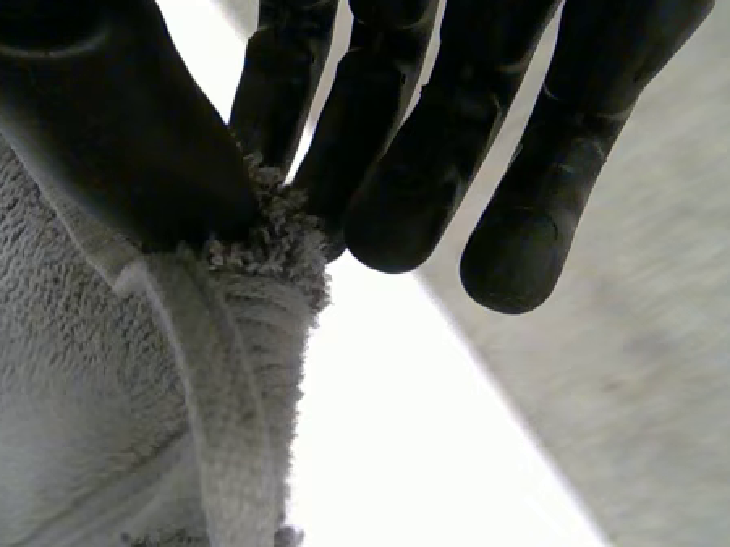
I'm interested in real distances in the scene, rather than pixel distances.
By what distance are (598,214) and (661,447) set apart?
0.241m

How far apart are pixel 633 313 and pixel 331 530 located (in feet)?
1.195

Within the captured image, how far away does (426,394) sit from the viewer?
2.158ft

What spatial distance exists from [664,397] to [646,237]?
0.159m

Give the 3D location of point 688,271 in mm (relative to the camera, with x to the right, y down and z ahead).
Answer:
(300, -1, 622)

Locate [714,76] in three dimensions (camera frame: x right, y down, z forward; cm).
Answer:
(30.3, -17.0, 59.3)

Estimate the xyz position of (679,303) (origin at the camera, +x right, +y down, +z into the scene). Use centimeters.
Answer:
(29.5, 2.9, 62.9)

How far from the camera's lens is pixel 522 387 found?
2.364ft

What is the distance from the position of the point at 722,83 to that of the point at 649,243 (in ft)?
0.488

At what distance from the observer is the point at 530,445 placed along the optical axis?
706mm

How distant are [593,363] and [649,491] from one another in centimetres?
14.1

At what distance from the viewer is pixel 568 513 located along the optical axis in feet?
2.233

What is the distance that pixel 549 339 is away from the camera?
0.698m

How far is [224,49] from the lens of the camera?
0.786 m

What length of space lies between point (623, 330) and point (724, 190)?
0.156 meters

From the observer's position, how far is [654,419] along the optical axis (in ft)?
2.142

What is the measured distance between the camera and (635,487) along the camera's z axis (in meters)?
0.671

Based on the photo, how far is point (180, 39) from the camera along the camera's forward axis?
740 mm
